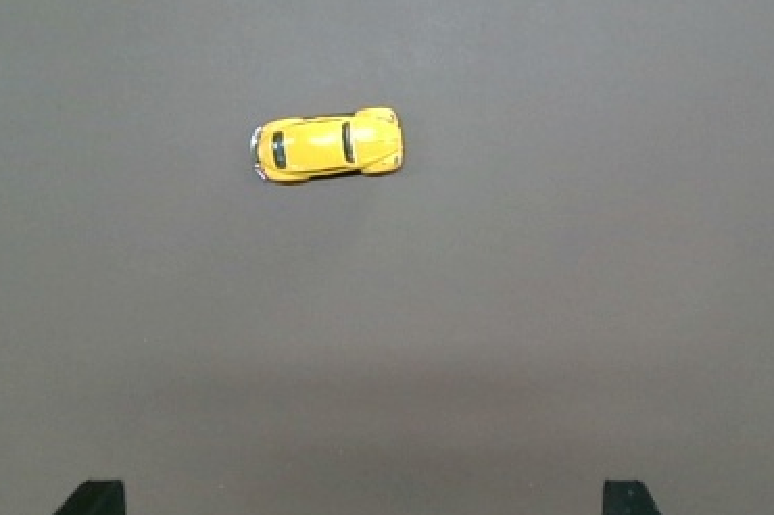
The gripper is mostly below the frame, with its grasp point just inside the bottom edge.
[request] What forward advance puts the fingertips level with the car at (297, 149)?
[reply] Approximately 0.433 m.
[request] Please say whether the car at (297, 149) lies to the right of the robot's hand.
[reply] No.
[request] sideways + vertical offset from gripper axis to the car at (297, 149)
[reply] 0.078 m to the left and 0.053 m up.
